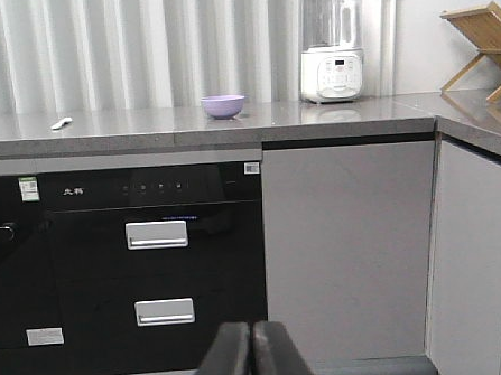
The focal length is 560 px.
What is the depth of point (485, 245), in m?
1.21
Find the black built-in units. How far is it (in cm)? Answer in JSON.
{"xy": [154, 264], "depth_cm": 154.2}
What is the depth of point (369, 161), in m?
1.47
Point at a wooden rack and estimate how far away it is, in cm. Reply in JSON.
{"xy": [494, 35], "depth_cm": 165.7}
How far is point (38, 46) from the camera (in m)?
1.98
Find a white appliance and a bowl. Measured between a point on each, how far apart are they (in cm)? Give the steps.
White appliance: at (331, 46), depth ≈ 184.8 cm
Bowl: at (222, 106), depth ≈ 156.8 cm
Gap in the image plane ≈ 43.1 cm
Depth gap = 184.8 - 156.8 = 28.0 cm
Straight-line distance = √(gap in the image plane² + depth gap²) = √(43.1² + 28.0²) = 51.4 cm
